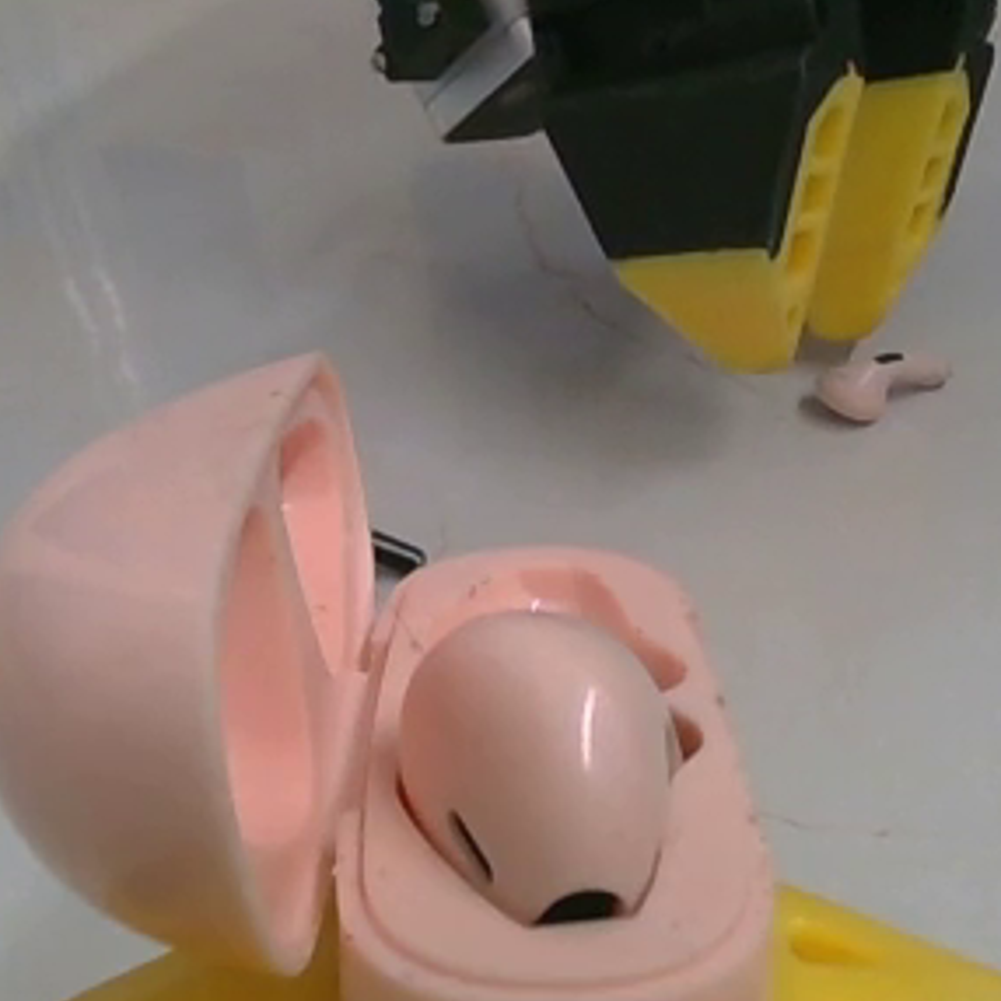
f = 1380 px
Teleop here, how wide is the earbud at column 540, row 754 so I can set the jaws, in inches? 0.5 inches
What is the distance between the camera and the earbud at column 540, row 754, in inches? 2.5 inches
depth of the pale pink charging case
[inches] 2.4 inches
